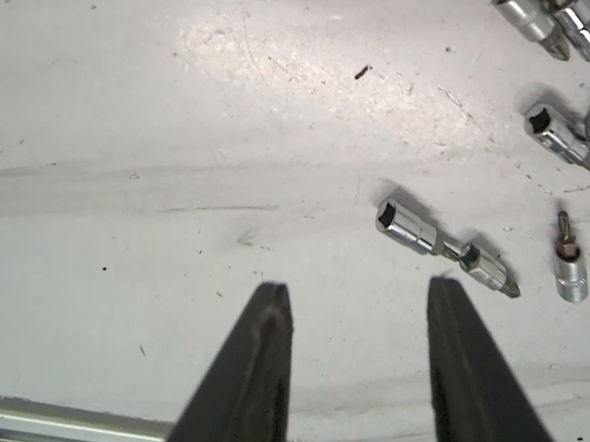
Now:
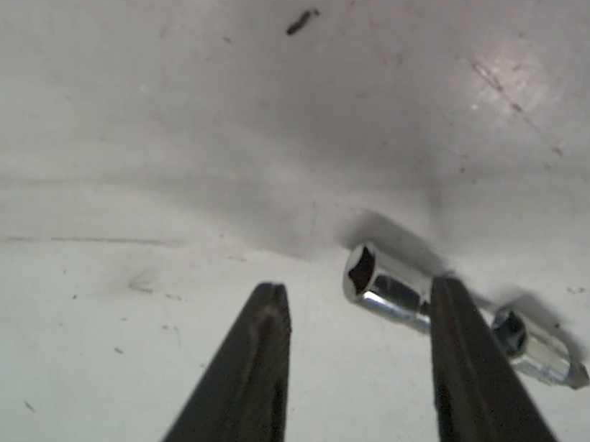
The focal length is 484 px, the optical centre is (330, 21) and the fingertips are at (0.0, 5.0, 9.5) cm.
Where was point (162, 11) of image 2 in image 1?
[292, 68]
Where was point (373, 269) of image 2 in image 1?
[394, 215]
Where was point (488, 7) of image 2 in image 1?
[454, 64]
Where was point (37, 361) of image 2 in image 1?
[160, 306]
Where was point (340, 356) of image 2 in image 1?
[365, 288]
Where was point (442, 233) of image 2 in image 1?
[431, 193]
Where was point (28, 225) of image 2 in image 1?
[185, 199]
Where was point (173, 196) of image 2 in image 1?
[278, 176]
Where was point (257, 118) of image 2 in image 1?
[333, 125]
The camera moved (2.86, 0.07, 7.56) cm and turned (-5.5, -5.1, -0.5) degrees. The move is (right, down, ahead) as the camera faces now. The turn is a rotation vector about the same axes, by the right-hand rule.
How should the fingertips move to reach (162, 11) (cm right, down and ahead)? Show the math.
Match in image 1: (292, 68)
Lens distortion: small
Without the rotation = (292, 68) rotated by (5.5, 5.1, 0.5) degrees = (335, 21)
Shift in x = 335 - 162 = 173 px
Pixels from centre = 335 - 330 = 5 px
Depth = (focal length * move right - pixels from centre * move ahead) / shift = (484 * 2.86 - 5 * 7.56) / 173 = (1384.24 - 37.8) / 173 = 1346.44 / 173 = 7.8 cm
Right of the camera = (x - centre x) * depth / focal length = (162 - 330) * 7.8 / 484 = -2.7 cm
Down from the camera = (y - centre y) * depth / focal length = (11 - 21) * 7.8 / 484 = -0.2 cm
Offset = (right, down, depth) - fingertips = (-2.7, -0.2, 7.8) - (0.0, 5.0, 9.5) = (-2.7, -5.2, -1.7) cm
Between the fingers? no
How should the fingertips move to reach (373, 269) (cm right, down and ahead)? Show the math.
Match in image 1: (394, 215)
Lens distortion: small
Without the rotation = (394, 215) rotated by (5.5, 5.1, 0.5) degrees = (434, 166)
Shift in y = 166 - 269 = -103 px
Pixels from centre = 166 - 21 = 145 px
Depth = (focal length * move down - pixels from centre * move ahead) / shift = (484 * 0.07 - 145 * 7.56) / (-103) = (33.88 - 1096.2) / (-103) = -1062.32 / (-103) = 10.3 cm
Right of the camera: about 0.9 cm
Down from the camera: about 5.0 cm
Offset = (right, down, depth) - fingertips = (0.9, 5.0, 10.3) - (0.0, 5.0, 9.5) = (0.9, 0.0, 0.8) cm
Between the fingers? maybe
